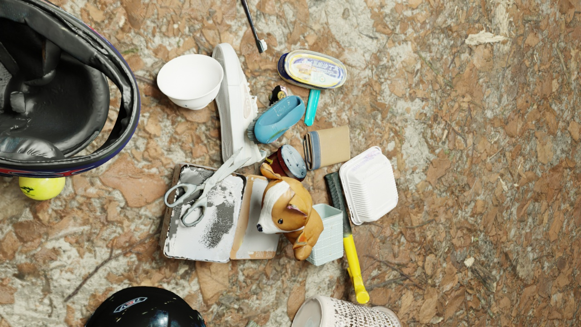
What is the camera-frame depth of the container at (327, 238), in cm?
94.4
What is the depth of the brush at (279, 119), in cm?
79.0
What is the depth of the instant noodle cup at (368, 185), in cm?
101.3
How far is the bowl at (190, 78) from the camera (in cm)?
76.9
